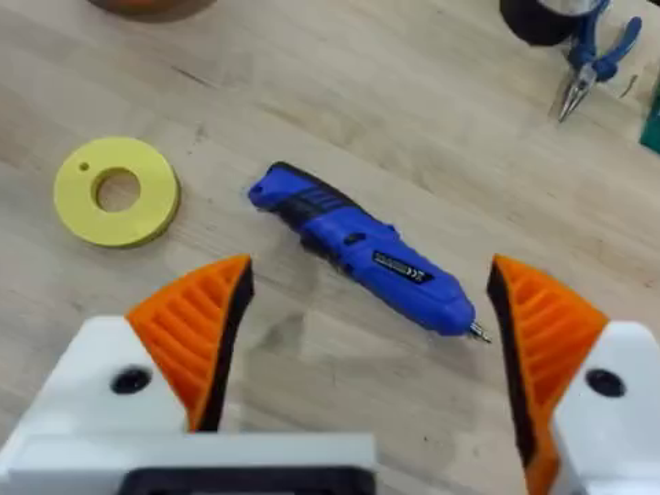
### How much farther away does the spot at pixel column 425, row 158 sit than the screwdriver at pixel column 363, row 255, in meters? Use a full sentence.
The camera's distance to the spot at pixel column 425, row 158 is greater than its distance to the screwdriver at pixel column 363, row 255 by 0.069 m.

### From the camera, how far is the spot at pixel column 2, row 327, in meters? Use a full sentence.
The spot at pixel column 2, row 327 lies at roughly 0.384 m from the camera.

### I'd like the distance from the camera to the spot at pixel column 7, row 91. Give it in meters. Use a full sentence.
The spot at pixel column 7, row 91 has a depth from the camera of 0.417 m.

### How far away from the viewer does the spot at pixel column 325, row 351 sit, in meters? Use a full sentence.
In this image, the depth of the spot at pixel column 325, row 351 is roughly 0.410 m.

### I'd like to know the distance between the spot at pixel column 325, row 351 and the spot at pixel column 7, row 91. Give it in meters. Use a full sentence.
The 3D distance between the spot at pixel column 325, row 351 and the spot at pixel column 7, row 91 comes to 0.332 m.

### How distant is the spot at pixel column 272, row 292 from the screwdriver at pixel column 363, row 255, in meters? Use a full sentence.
A straight line from the screwdriver at pixel column 363, row 255 to the spot at pixel column 272, row 292 would be 0.083 m long.

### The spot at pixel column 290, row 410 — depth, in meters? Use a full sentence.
Along the camera's viewing axis, the spot at pixel column 290, row 410 is 0.397 m out.

